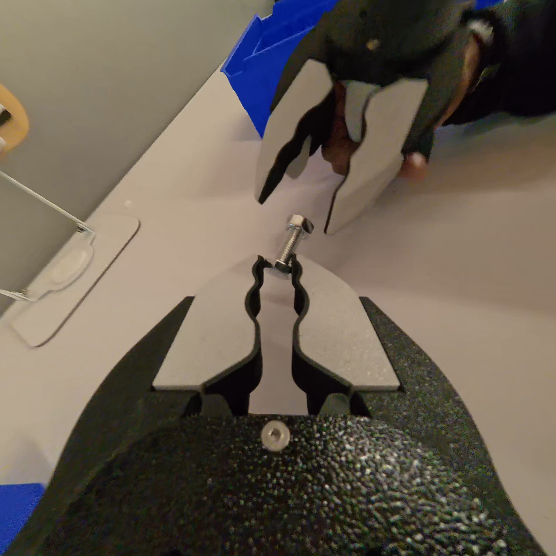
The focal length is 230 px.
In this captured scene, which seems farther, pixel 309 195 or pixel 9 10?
pixel 9 10

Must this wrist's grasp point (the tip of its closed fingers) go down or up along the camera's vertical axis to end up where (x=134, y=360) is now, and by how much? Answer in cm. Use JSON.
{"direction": "down", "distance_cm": 3.4}

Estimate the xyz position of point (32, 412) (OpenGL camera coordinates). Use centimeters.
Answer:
(-26.1, -14.3, -24.9)

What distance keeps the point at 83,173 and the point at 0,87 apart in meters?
0.157

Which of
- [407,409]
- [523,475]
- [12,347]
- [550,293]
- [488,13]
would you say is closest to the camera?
[407,409]

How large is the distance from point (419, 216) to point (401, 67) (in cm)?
11.1

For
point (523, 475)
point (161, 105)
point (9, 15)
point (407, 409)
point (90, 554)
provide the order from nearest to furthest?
point (90, 554), point (407, 409), point (523, 475), point (9, 15), point (161, 105)

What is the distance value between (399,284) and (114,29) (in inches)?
28.41

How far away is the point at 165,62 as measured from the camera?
56.6cm

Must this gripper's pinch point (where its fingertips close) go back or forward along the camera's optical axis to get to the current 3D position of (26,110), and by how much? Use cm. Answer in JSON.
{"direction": "forward", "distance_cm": 24.1}

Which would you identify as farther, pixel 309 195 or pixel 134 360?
pixel 309 195

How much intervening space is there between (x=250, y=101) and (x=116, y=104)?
1.220 ft

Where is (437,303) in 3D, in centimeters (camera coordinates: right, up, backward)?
(11.1, -1.8, -16.3)

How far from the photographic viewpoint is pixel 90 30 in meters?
0.440

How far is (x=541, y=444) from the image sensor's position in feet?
0.376

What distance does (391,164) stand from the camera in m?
0.125

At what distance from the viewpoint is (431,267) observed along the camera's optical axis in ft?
0.582

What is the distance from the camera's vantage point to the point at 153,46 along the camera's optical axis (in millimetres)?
537

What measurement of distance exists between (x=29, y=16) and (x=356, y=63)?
1.903 ft

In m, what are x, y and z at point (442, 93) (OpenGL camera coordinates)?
(0.085, 0.095, -0.121)

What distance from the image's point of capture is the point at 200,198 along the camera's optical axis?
13.89 inches

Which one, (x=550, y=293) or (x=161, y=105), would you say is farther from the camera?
(x=161, y=105)

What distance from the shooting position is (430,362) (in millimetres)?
72

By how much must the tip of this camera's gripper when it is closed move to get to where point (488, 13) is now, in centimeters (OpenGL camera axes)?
(15.8, 18.9, -3.1)

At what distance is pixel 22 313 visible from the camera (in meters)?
0.362

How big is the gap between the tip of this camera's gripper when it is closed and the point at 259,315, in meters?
0.081

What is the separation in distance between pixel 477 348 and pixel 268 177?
0.167 metres
